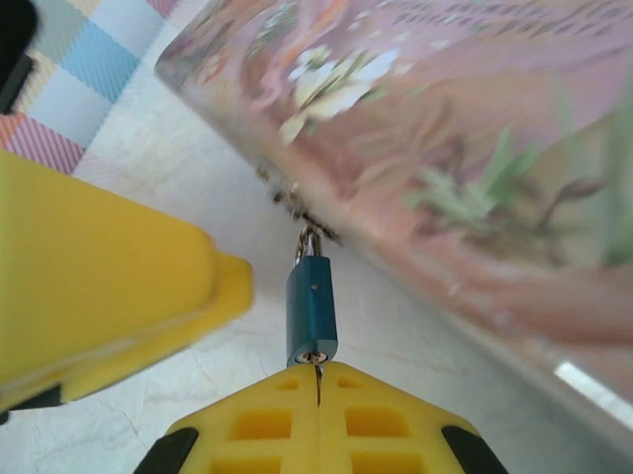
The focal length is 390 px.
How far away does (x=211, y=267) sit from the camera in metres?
0.073

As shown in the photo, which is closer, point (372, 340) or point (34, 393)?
point (34, 393)

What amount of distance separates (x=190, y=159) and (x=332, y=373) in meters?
0.304

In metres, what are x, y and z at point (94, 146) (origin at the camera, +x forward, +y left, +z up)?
(0.548, 0.309, 0.131)

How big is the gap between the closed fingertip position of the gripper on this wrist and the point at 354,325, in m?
0.087

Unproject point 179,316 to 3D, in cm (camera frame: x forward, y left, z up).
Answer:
(6.7, 2.3, -1.4)

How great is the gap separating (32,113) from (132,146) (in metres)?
0.240

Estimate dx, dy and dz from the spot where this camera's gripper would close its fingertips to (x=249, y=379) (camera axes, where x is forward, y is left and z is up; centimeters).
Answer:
(10.8, 3.4, -3.8)

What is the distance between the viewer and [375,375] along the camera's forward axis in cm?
16.1

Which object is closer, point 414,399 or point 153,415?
point 414,399

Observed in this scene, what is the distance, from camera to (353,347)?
173 millimetres

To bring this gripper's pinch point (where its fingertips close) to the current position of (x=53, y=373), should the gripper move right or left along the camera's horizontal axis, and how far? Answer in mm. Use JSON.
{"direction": "left", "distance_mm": 41}

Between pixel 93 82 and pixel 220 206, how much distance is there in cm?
48.4

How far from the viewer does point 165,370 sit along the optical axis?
245mm

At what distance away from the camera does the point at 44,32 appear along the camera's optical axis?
0.556m

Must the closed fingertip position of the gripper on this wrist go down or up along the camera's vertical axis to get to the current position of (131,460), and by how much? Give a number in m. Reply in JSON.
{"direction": "down", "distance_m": 0.097}

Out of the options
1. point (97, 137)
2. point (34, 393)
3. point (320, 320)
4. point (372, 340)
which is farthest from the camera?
point (97, 137)

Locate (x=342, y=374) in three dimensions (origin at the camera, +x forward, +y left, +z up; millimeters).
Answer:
(83, -7, -29)

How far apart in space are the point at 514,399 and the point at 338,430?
0.094 meters

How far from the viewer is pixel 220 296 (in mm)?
77

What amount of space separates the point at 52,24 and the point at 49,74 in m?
0.071

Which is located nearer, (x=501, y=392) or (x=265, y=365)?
(x=501, y=392)

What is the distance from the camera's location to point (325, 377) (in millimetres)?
82

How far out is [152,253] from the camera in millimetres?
66

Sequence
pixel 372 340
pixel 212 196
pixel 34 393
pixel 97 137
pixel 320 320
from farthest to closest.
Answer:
pixel 97 137
pixel 212 196
pixel 372 340
pixel 320 320
pixel 34 393

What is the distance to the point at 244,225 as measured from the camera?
258 millimetres
